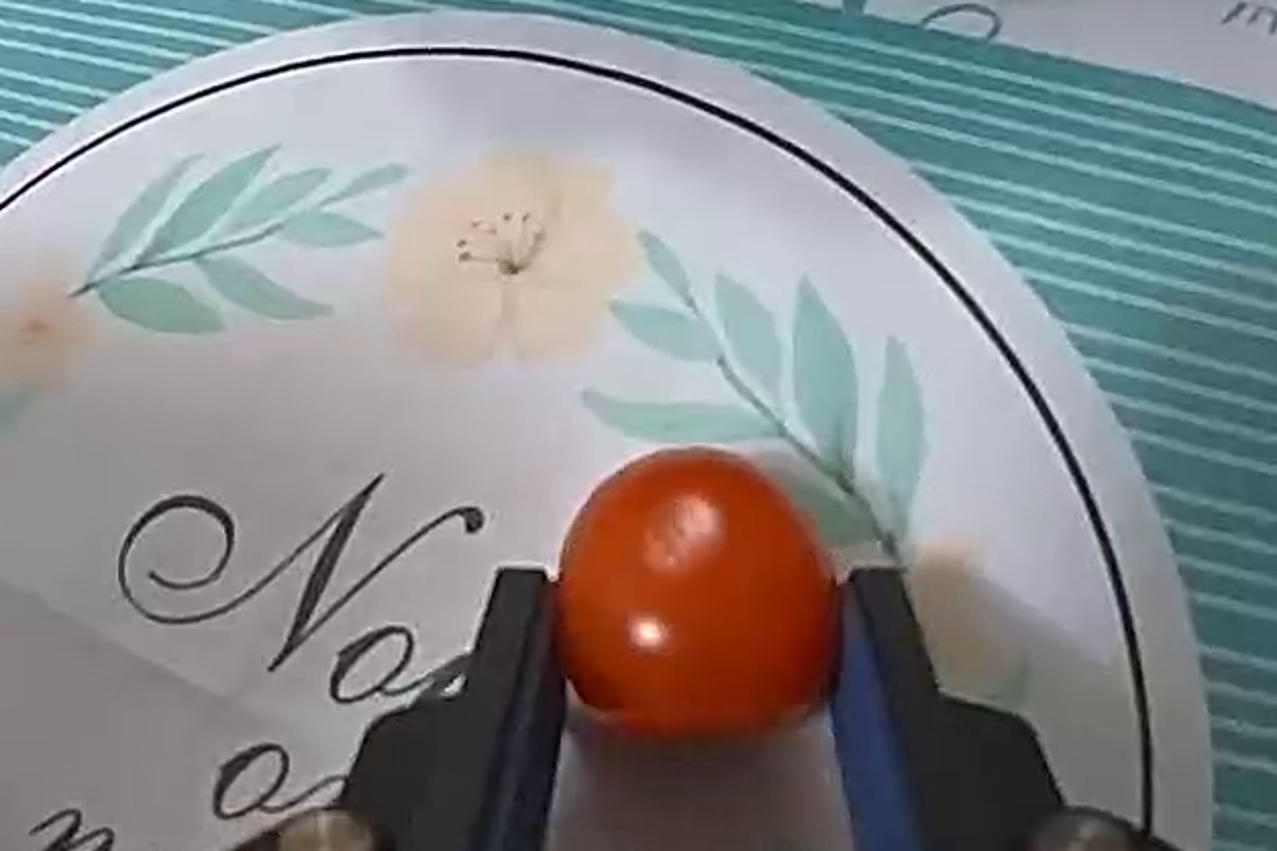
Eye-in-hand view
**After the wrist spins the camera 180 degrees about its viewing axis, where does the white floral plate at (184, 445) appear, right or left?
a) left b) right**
b)

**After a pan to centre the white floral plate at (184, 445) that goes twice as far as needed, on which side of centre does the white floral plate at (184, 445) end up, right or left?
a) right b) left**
a)

